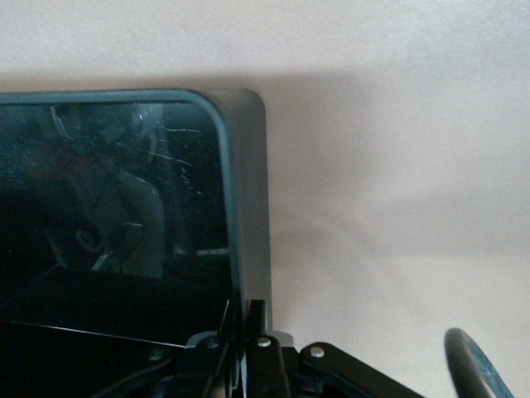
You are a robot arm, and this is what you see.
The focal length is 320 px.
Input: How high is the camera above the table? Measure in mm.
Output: It's 191 mm up.
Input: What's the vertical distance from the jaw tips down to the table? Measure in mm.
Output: The drop is 69 mm.
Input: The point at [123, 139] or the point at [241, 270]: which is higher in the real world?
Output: It's the point at [241, 270].
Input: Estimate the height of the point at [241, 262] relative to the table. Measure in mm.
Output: It's 88 mm up.
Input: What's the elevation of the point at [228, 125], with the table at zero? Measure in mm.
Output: It's 88 mm up.
